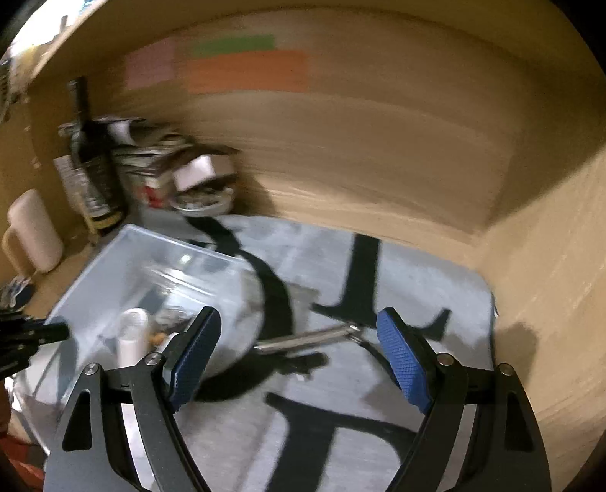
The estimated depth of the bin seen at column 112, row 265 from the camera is 208 millimeters.
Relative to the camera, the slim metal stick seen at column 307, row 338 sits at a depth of 218 millimeters.
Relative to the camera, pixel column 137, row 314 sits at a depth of 187 millimeters.
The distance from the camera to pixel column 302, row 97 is 281 millimeters.
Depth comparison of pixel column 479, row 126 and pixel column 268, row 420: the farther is pixel column 479, row 126.
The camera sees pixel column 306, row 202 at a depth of 387 millimeters.
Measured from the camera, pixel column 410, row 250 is 322 millimeters away.
